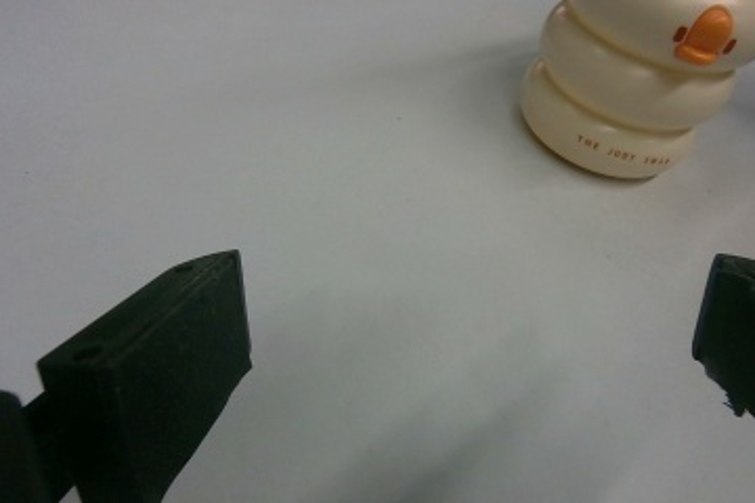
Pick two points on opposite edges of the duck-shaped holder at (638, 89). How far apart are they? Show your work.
Real span ≈ 10.5 cm
Opposite edges: (521, 90), (732, 90)
Span in pixels = 732 − 521 = 211 px
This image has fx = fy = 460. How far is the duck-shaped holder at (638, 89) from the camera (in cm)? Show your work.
Distance = focal length × real span ÷ span in pixels = 460 × 10.5 ÷ 211 = 22.9 cm
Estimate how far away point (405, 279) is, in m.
0.185
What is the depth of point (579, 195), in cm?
24.2
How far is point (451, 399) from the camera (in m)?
0.157
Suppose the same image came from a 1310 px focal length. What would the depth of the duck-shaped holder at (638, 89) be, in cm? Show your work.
Distance = focal length × real span ÷ span in pixels = 1310 × 10.5 ÷ 211 = 65.2 cm
